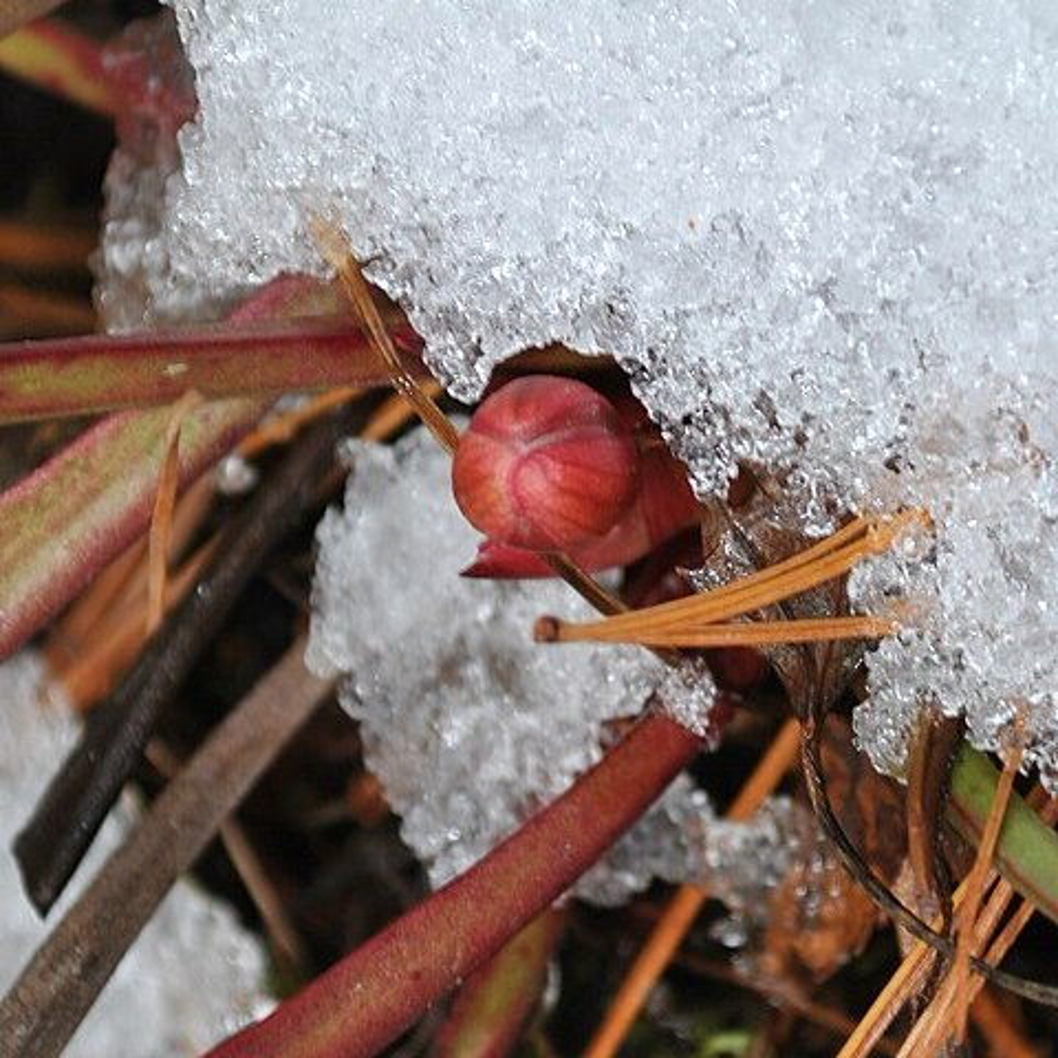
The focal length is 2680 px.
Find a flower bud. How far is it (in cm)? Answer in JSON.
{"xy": [545, 466], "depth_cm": 17.9}
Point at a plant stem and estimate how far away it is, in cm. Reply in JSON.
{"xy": [162, 673], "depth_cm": 21.6}
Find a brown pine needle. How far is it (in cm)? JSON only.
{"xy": [752, 596], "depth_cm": 18.8}
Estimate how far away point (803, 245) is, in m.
0.179
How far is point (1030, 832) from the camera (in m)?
0.189
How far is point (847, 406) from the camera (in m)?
0.181
